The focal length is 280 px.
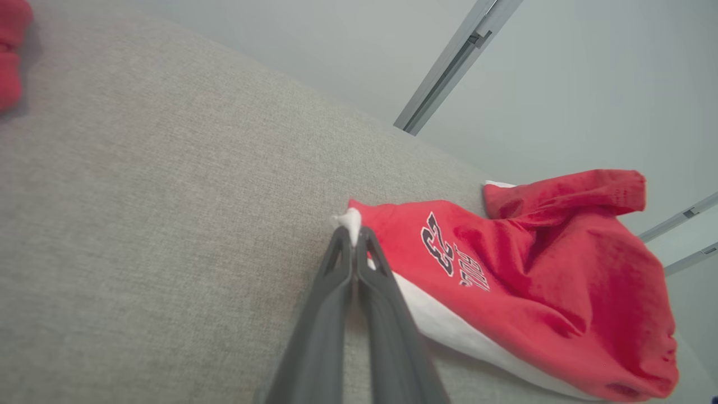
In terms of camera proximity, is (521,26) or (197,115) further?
(521,26)

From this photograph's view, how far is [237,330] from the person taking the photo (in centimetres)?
11.6

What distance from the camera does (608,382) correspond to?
0.512ft

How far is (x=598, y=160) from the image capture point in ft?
2.372

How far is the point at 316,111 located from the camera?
10.46 inches

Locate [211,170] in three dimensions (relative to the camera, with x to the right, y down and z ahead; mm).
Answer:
(-85, -25, 157)

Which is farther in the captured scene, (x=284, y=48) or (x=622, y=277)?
(x=284, y=48)

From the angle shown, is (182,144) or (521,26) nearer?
(182,144)

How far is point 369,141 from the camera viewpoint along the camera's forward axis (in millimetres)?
280

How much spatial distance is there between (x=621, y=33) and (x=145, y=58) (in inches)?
31.10

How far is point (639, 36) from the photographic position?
512mm

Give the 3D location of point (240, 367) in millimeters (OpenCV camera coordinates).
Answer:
(-47, 61, 108)

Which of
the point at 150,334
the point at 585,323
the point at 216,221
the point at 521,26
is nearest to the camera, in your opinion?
the point at 150,334

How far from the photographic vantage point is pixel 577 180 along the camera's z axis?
0.237 meters

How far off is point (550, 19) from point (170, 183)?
688mm

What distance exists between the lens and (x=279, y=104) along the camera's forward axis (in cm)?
24.0

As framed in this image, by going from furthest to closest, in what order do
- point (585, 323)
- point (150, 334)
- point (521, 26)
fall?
1. point (521, 26)
2. point (585, 323)
3. point (150, 334)

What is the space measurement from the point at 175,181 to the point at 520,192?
11.88 inches

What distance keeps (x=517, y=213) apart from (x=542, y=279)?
9.7 centimetres

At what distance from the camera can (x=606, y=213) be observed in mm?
208

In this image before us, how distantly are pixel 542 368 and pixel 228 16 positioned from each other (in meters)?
0.650

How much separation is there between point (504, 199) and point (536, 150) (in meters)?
0.536

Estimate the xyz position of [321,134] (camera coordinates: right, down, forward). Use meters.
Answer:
(-0.033, -0.070, 0.240)
